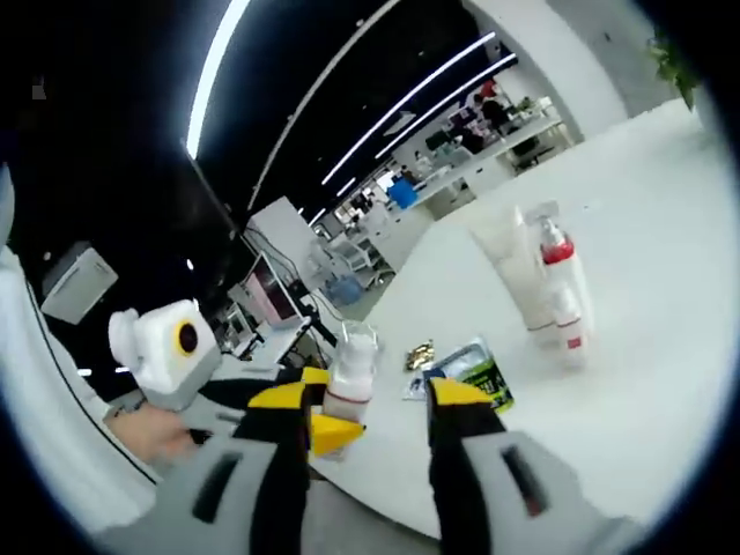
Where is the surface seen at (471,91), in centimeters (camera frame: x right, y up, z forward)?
(244.5, 436.3, 411.4)

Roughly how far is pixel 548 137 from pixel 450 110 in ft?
10.61

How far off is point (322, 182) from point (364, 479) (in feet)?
18.97

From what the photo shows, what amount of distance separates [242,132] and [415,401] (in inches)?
127.47

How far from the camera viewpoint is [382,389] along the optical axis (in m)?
0.42

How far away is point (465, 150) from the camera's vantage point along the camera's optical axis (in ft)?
9.58

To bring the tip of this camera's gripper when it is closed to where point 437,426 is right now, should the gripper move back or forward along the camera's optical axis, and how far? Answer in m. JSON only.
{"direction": "back", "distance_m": 0.056}

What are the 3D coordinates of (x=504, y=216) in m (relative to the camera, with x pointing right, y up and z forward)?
(0.129, 0.056, 0.198)

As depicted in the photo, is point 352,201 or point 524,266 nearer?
point 524,266

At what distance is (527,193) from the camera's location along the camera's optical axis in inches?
25.47

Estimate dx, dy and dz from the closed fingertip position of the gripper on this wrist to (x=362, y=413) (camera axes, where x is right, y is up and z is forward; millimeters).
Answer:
(-15, -32, 9)

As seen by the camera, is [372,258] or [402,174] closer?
[372,258]

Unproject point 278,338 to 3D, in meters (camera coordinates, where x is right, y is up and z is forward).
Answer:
(-0.314, -0.218, 0.786)

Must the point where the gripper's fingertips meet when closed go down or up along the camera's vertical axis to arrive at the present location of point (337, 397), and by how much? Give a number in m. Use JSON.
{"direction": "down", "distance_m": 0.018}

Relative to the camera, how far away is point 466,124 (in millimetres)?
3755

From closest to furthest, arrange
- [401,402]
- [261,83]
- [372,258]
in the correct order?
[401,402]
[261,83]
[372,258]

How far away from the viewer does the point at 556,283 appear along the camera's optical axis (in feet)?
0.54

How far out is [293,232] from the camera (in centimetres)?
474.3

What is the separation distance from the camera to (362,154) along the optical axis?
5.20 meters

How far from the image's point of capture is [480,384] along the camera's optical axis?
26.8cm

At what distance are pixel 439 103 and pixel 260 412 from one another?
20.309ft

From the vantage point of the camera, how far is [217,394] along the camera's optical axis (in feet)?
0.49

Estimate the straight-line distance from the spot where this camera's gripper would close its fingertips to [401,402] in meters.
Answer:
0.27

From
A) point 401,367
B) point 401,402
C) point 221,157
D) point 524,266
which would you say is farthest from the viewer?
point 221,157

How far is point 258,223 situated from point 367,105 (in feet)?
10.07

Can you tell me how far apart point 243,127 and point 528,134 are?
3148 mm

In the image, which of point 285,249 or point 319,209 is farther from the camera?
point 319,209
